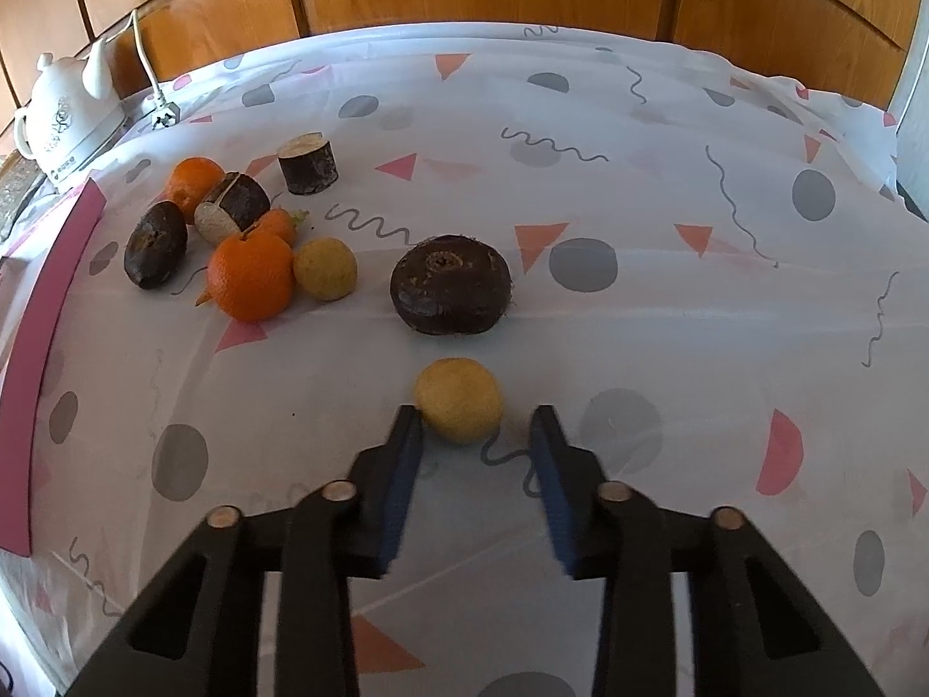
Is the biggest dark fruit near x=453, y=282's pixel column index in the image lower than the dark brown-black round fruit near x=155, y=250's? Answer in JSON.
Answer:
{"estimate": "no"}
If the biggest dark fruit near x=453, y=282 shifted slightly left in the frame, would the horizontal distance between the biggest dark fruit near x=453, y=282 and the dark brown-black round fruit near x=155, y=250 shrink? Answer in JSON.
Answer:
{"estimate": "yes"}
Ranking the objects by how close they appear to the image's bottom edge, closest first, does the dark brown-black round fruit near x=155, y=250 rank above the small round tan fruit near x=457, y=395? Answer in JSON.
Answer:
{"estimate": "no"}
